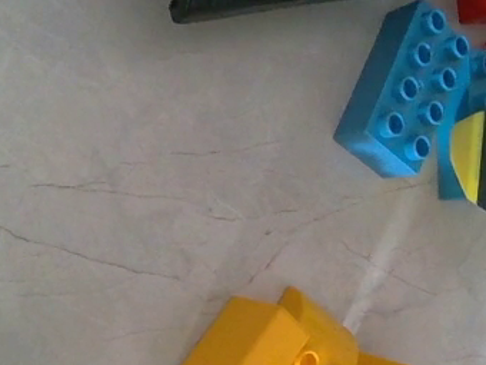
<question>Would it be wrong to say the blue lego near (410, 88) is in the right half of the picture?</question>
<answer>no</answer>
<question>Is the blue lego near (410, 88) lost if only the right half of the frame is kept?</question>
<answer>no</answer>
